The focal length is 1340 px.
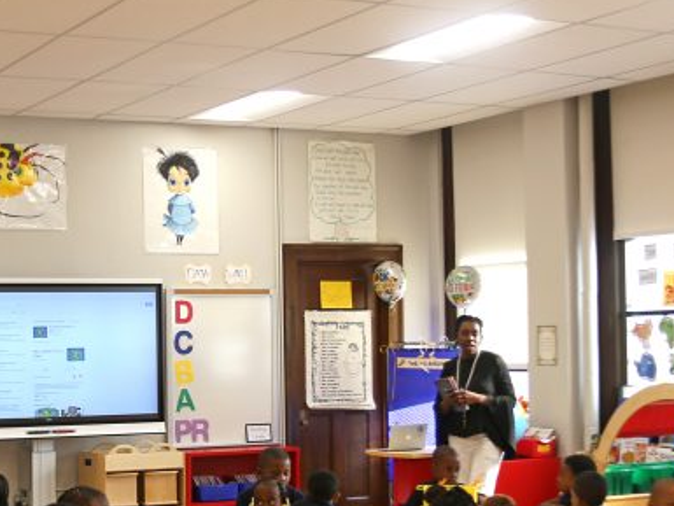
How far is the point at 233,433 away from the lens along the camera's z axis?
1041 cm

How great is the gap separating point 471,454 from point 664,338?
1.55 meters

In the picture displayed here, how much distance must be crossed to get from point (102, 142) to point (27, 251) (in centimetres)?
102

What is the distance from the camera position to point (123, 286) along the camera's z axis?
9.78 m

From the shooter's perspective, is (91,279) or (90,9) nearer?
(90,9)

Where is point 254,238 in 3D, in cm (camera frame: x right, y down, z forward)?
(-65, -11, 1061)

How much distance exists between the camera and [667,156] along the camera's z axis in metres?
9.51

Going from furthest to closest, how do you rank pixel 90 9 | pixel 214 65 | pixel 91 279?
pixel 91 279 → pixel 214 65 → pixel 90 9

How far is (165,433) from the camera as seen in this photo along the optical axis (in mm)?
9983

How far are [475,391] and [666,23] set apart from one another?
2.79 m

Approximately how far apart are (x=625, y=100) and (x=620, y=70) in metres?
0.75

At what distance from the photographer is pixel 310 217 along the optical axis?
35.8 ft

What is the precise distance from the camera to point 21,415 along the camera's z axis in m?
9.27

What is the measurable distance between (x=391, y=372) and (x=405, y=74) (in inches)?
118

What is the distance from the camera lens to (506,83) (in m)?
9.30

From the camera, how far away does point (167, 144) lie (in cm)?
1027

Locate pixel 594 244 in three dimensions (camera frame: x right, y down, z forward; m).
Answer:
(1.81, -0.05, 10.03)

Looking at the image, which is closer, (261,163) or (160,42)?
(160,42)

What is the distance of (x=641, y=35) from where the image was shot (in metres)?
8.07

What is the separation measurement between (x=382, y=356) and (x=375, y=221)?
111cm

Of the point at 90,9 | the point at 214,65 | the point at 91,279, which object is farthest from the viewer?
the point at 91,279

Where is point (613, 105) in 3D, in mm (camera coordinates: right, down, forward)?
(1900, -1015, 9922)

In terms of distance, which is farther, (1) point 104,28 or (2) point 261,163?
(2) point 261,163
